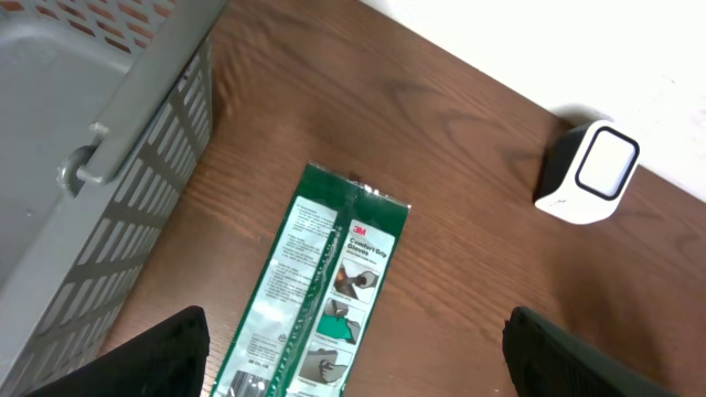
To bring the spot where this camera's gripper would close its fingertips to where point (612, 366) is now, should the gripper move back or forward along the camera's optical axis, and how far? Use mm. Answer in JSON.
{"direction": "back", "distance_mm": 32}

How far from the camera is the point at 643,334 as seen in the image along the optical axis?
1.729ft

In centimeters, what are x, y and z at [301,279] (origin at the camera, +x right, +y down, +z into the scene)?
(-6.0, 9.1, 40.6)

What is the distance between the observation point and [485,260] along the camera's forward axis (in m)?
0.482

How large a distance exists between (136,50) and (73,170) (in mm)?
290

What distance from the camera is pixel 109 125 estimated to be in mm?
137

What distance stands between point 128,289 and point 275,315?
146 mm

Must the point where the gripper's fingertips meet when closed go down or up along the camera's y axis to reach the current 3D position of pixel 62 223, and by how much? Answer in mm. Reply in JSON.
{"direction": "up", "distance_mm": 24}

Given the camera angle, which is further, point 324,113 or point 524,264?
point 524,264

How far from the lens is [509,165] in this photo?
515 millimetres

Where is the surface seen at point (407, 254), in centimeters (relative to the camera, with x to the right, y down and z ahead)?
(6.7, 7.0, 45.5)

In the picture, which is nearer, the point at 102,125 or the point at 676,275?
the point at 102,125

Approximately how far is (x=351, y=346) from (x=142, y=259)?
0.235 meters

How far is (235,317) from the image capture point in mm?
394

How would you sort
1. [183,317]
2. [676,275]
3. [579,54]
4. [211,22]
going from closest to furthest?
[183,317] → [211,22] → [579,54] → [676,275]

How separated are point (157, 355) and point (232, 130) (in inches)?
15.15

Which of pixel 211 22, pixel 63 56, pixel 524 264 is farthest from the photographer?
pixel 524 264

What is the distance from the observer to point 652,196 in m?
0.575

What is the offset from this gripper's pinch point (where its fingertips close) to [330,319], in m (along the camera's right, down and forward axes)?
(-0.027, 0.101, 0.307)

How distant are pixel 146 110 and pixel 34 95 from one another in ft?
1.061

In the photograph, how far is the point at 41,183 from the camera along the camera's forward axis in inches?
13.60

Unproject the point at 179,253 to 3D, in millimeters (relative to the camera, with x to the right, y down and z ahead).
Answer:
(-192, 59, 390)

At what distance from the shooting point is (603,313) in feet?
1.691

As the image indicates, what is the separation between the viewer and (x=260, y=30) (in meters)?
0.455

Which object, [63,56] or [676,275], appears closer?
[63,56]

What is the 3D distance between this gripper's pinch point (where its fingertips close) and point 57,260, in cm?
11.8

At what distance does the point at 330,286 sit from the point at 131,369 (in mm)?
351
